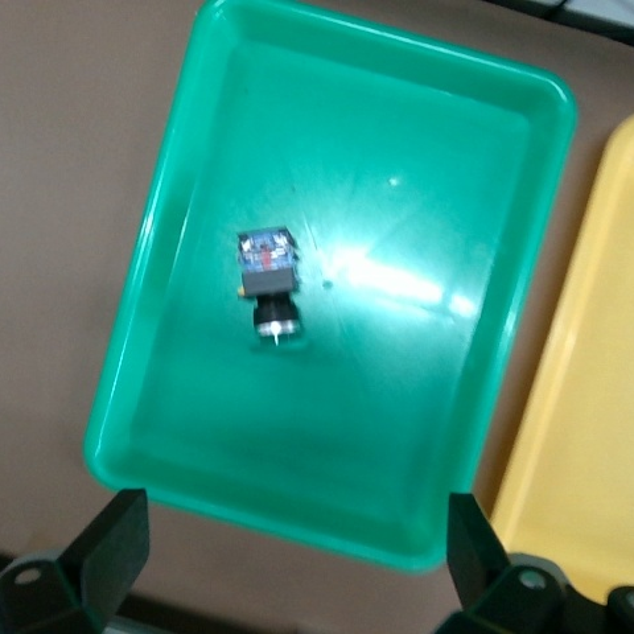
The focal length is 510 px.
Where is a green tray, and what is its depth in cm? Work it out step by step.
Pixel: (404, 152)
Opposite edges: (257, 528), (396, 31)
Size in pixels = √((396 - 257)² + (528 - 31)²) = 516 px
Actual size ≈ 33.1 cm
Depth = focal length × actual size / size in pixels = 510 × 33.1 / 516 = 32.7 cm
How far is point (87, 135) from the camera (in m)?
0.351
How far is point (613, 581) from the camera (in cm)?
35.5
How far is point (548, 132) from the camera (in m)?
0.329
